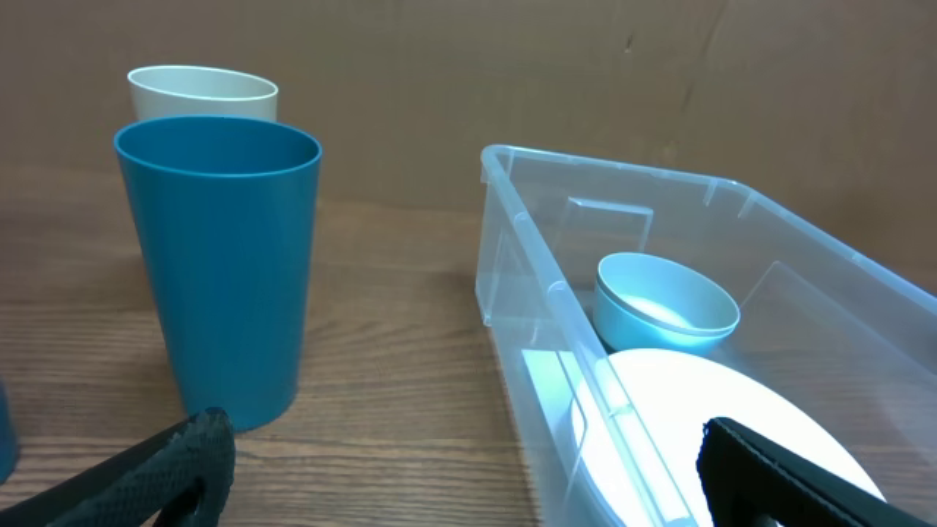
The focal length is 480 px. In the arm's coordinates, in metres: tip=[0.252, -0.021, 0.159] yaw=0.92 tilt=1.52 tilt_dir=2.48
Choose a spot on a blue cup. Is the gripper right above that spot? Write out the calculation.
Blue cup: pixel (221, 264)
Where the gripper would land: below the image
Offset right in the image ≈ -0.106 m
Offset up in the image ≈ 0.123 m
Image right, in the arm's axes = (cos(yaw), sin(yaw)) = (cos(0.92), sin(0.92)) = (0.606, 0.796)
Image up, in the arm's axes = (-sin(yaw), cos(yaw)) = (-0.796, 0.606)
Move = offset right · image right + offset up · image up = -0.106 · (0.606, 0.796) + 0.123 · (-0.796, 0.606) = (-0.162, -0.010) m
Goal = tip + move = (0.252, -0.021) + (-0.162, -0.010) = (0.090, -0.031) m
Distance to move = √((-0.162)² + (-0.010)²) = 0.162 m
Lined up (within 0.02 m)? 0.162 ≥ 0.02, so no
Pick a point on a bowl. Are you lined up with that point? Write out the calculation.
Bowl: pixel (666, 299)
Where the gripper would land: below the image
Offset right in the image ≈ 0.218 m
Offset up in the image ≈ 0.317 m
Image right, in the arm's axes = (cos(yaw), sin(yaw)) = (cos(0.92), sin(0.92)) = (0.606, 0.796)
Image up, in the arm's axes = (-sin(yaw), cos(yaw)) = (-0.796, 0.606)
Move = offset right · image right + offset up · image up = 0.218 · (0.606, 0.796) + 0.317 · (-0.796, 0.606) = (-0.120, 0.366) m
Goal = tip + move = (0.252, -0.021) + (-0.120, 0.366) = (0.132, 0.345) m
Distance to move = √((-0.120)² + 0.366²) = 0.385 m
Lined up (within 0.02 m)? 0.385 ≥ 0.02, so no
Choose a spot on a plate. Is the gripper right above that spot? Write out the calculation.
Plate: pixel (759, 410)
Where the gripper would land: below the image
Offset right in the image ≈ 0.236 m
Offset up in the image ≈ 0.177 m
Image right, in the arm's axes = (cos(yaw), sin(yaw)) = (cos(0.92), sin(0.92)) = (0.606, 0.796)
Image up, in the arm's axes = (-sin(yaw), cos(yaw)) = (-0.796, 0.606)
Move = offset right · image right + offset up · image up = 0.236 · (0.606, 0.796) + 0.177 · (-0.796, 0.606) = (0.002, 0.295) m
Goal = tip + move = (0.252, -0.021) + (0.002, 0.295) = (0.254, 0.274) m
Distance to move = √(0.002² + 0.295²) = 0.295 m
Lined up (within 0.02 m)? 0.295 ≥ 0.02, so no
